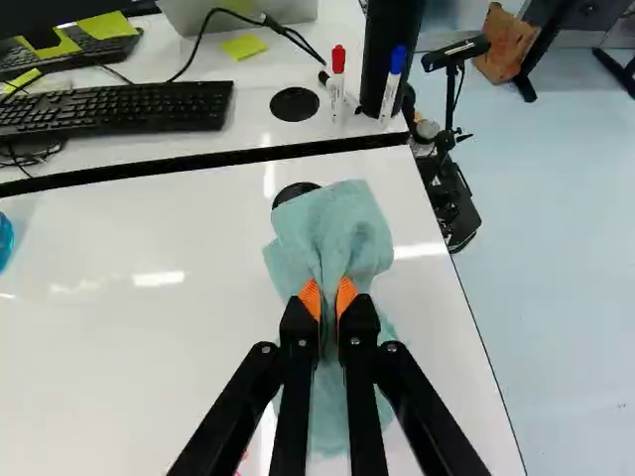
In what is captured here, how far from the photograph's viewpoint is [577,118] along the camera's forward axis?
1472 millimetres

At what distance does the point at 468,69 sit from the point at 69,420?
7.968 ft

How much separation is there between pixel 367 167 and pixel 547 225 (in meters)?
1.322

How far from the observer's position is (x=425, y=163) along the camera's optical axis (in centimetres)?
90.4

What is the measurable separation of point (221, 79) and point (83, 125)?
0.812ft

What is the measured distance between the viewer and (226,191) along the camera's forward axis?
36.4 centimetres

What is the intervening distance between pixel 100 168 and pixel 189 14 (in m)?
0.368

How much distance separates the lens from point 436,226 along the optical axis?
0.334 meters

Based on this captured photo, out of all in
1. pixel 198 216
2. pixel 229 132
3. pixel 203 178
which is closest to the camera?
pixel 198 216

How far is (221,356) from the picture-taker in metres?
0.272

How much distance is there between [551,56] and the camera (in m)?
1.732

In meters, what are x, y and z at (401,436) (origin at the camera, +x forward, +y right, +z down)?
(0.240, 0.077, 0.195)

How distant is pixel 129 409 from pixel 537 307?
4.533 ft

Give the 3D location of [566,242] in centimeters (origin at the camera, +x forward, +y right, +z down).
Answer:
(114.1, 118.0, -2.2)

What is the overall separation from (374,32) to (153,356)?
0.492 metres

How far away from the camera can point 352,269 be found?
15.7cm

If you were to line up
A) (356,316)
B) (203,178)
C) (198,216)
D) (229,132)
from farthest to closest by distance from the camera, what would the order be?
(229,132) → (203,178) → (198,216) → (356,316)

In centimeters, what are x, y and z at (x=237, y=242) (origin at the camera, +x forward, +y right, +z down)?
(33.0, -12.3, -0.6)

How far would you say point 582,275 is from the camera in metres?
1.076

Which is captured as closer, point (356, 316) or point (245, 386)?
point (245, 386)

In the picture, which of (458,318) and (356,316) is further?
(458,318)

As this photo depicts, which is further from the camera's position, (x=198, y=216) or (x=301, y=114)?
(x=301, y=114)

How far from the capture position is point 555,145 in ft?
4.545
